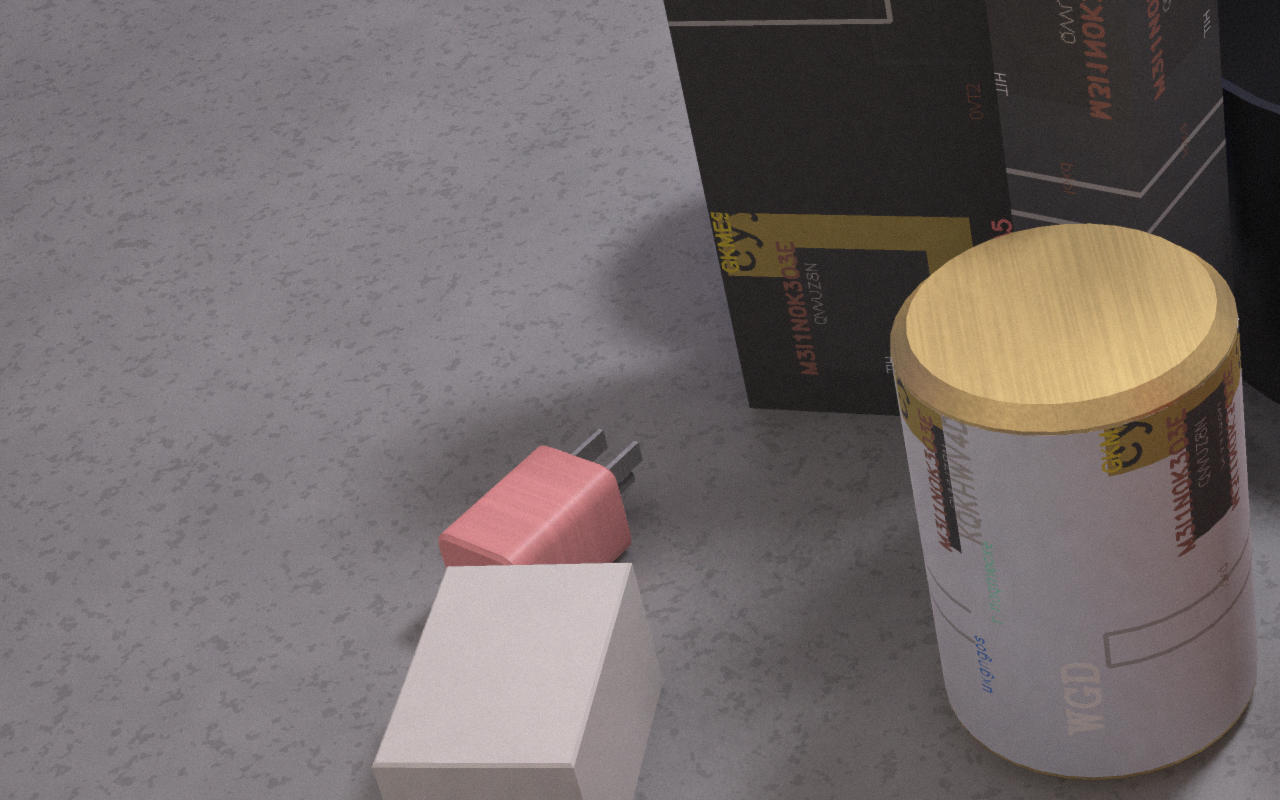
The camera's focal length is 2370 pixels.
<question>Compute the depth of the plug at <549, 511> in camera coordinates.</question>
<answer>I'd estimate 620 mm.</answer>
<question>Distance of the surface at <1063, 694> from the lens?</question>
<answer>528 mm, roughly.</answer>
<question>I need to know which is nearer the camera, the can at <1082, 496> or the surface at <434, 551>.</question>
<answer>The can at <1082, 496> is nearer.</answer>
<question>Is the surface at <702, 162> set back farther from the camera than the surface at <1162, 775>? True or false?</question>
<answer>True</answer>
<question>From where this photo was taken, how far away is the box at <525, 688>?</question>
<answer>548 mm, roughly.</answer>
<question>The surface at <760, 170> or the surface at <570, 708>: which one is farther away from the camera?</question>
<answer>The surface at <760, 170> is more distant.</answer>
<question>Say how far the can at <1082, 496> is from the box at <525, 688>.</question>
<answer>approx 139 mm</answer>
<question>How far is the surface at <1102, 175> from where the picture was taken?</question>
<answer>The surface at <1102, 175> sits about 557 mm away.</answer>
